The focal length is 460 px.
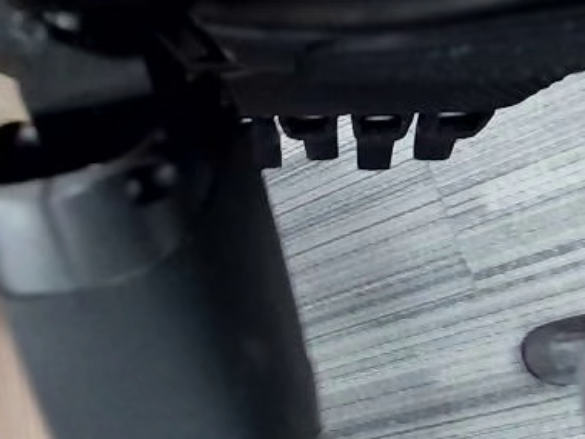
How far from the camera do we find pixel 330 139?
136 millimetres

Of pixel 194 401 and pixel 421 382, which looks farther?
pixel 421 382

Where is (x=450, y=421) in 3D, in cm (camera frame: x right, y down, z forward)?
(19.2, 24.4, 56.0)

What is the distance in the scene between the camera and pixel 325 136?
13.1cm

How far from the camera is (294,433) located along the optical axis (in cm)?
6.7

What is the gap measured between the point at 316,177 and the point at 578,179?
32.5cm

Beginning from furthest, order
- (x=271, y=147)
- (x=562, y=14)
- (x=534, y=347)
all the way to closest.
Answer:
(x=534, y=347) → (x=271, y=147) → (x=562, y=14)

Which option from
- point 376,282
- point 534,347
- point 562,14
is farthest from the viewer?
point 376,282

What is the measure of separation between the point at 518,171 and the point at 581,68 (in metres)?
0.551

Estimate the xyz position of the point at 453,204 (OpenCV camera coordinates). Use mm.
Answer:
(205, -20, 585)

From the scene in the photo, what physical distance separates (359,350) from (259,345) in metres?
0.580

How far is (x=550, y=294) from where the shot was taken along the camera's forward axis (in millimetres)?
533

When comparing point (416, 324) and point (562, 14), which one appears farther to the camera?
point (416, 324)

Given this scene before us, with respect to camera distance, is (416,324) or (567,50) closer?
(567,50)

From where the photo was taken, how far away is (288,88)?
2.51 inches

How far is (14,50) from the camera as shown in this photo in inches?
1.96

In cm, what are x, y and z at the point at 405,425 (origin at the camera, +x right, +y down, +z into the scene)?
(14.2, 25.8, 58.0)

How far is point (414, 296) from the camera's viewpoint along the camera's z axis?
1.938ft

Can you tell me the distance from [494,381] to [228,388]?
57.4cm

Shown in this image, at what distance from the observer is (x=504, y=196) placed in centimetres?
56.3

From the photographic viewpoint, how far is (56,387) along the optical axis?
0.181 feet

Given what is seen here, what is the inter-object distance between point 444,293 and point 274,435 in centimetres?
55.3
